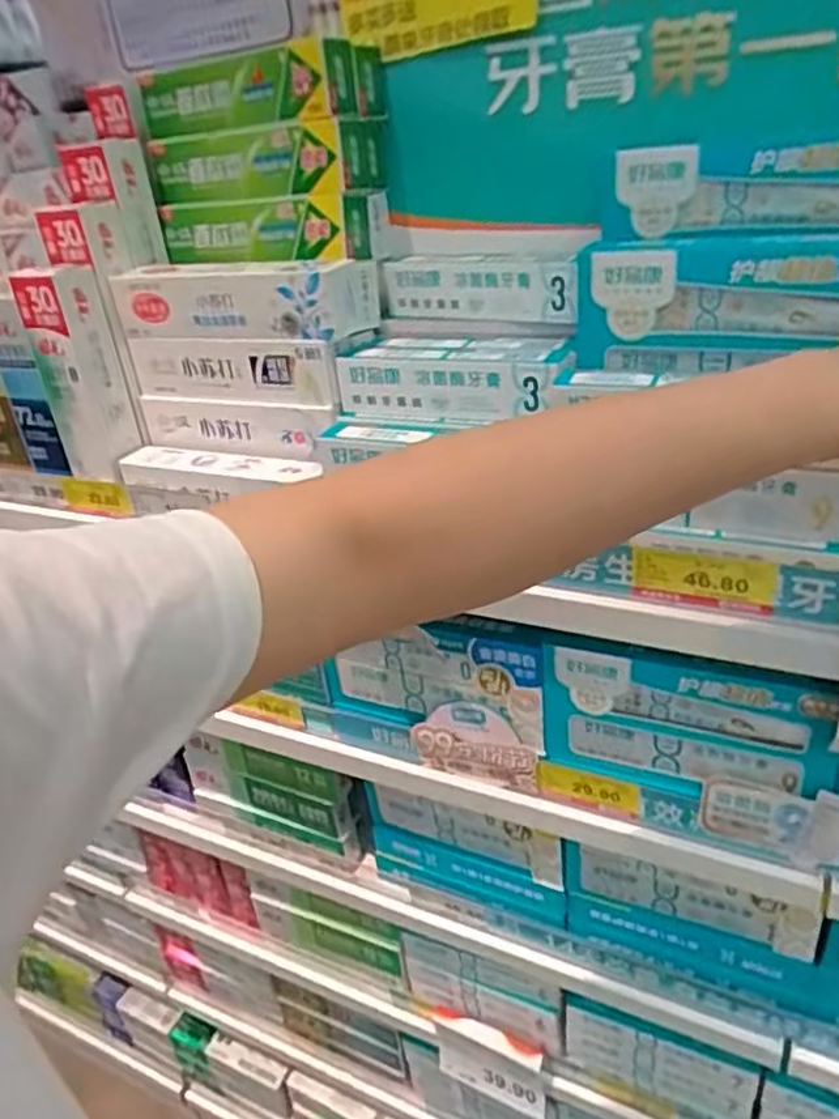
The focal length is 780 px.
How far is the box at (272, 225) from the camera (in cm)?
73.9
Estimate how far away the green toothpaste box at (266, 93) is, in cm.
72.4
